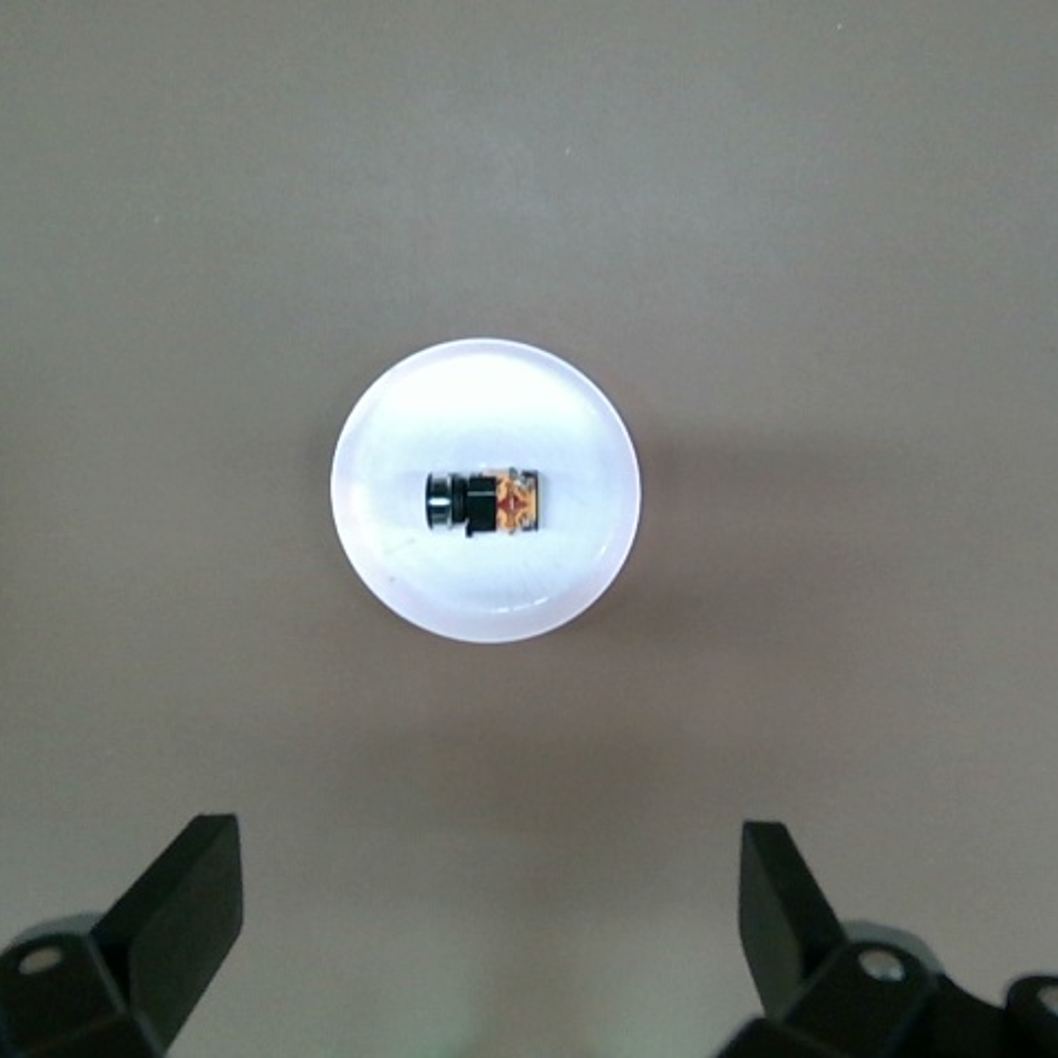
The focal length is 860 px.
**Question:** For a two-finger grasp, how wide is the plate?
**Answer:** Approximately 18.4 centimeters.

